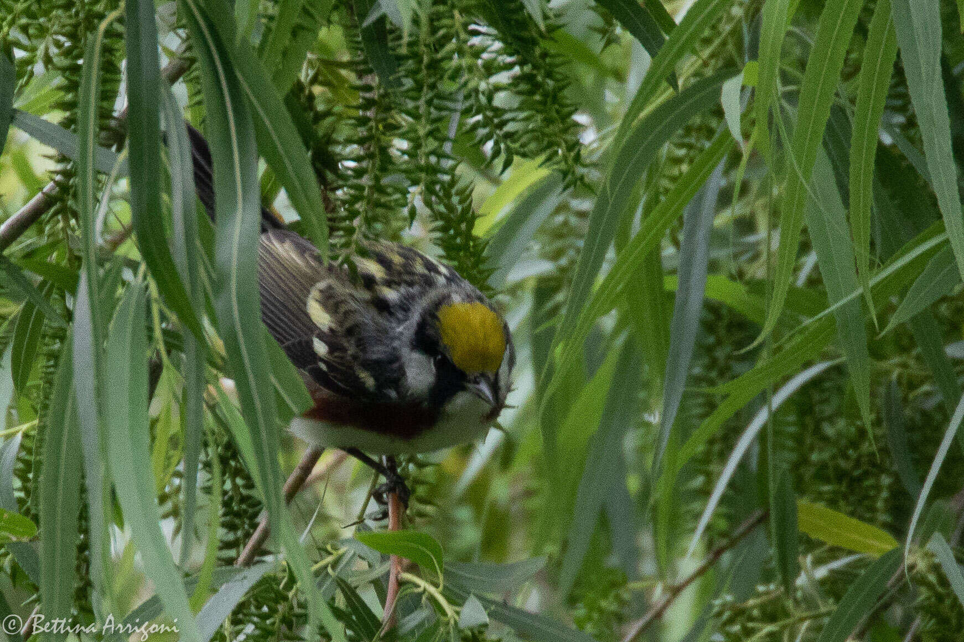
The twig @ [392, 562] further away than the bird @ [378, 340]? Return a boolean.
False
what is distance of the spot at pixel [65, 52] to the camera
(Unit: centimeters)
30 cm or so.
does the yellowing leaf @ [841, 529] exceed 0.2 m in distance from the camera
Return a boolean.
True
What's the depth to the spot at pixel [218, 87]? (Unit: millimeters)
About 272 mm.
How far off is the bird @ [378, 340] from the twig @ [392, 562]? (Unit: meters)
It comes to 0.10 m.
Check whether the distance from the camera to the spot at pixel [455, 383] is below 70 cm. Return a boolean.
True
